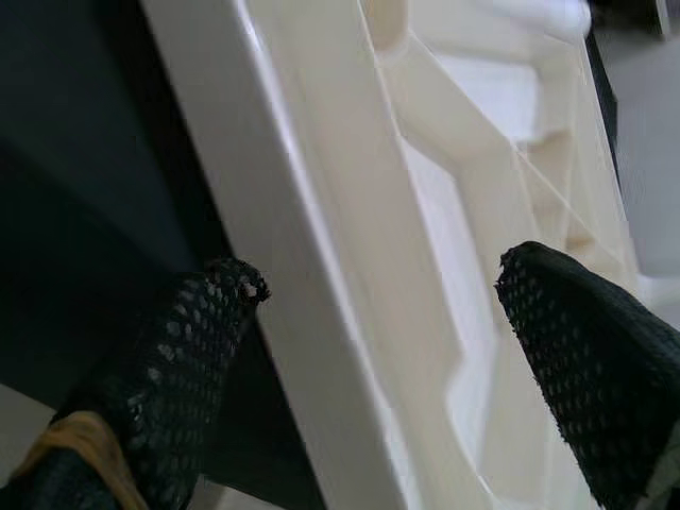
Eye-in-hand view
| range to pixel (x=204, y=337) | 8 cm. |
| viewer distance to pixel (x=151, y=316) | 7 cm. |
| direct distance pixel (x=196, y=472)–pixel (x=553, y=391) | 6 cm. |
| shallower of pixel (x=196, y=472) and pixel (x=251, y=281) | Pixel (x=196, y=472). |
| pixel (x=553, y=391) range from camera | 8 cm. |
| pixel (x=585, y=417) distance to camera | 7 cm. |
| estimated depth of pixel (x=591, y=339) | 7 cm. |
